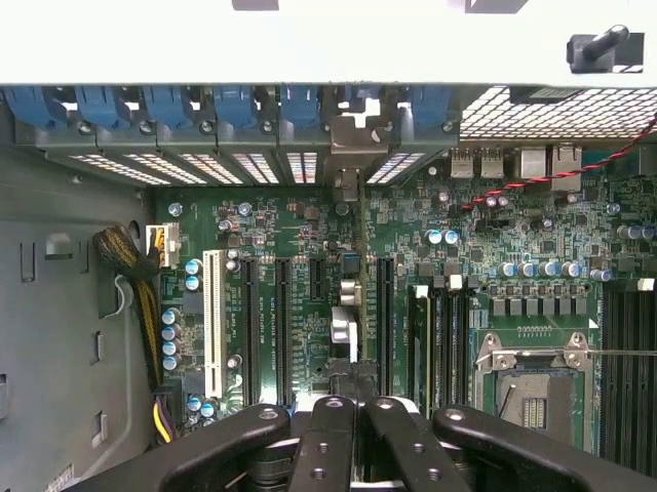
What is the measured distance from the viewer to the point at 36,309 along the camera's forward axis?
14.6 cm

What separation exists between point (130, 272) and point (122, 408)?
0.082 m

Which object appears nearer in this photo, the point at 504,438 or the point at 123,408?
the point at 504,438

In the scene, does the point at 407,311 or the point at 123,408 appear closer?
the point at 123,408

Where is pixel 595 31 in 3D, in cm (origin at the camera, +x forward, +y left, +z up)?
(9.8, -6.6, 5.4)

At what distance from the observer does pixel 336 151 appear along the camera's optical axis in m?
0.141

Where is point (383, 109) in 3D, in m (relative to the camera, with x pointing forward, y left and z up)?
(0.135, -0.019, 0.048)

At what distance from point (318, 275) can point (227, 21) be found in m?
0.165

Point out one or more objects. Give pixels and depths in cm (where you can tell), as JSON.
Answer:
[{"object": "CPU socket", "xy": [534, 390], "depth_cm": 25.0}, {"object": "gpu", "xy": [351, 297]}, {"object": "motherboard", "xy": [299, 297], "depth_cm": 24.5}]

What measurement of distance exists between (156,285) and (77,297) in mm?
64

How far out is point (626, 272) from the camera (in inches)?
9.89

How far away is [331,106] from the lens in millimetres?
134

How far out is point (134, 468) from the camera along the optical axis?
0.260ft

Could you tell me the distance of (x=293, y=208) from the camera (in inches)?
9.61

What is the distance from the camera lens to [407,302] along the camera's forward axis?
245 millimetres

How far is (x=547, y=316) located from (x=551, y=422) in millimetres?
68

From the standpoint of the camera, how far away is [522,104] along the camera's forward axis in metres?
0.121
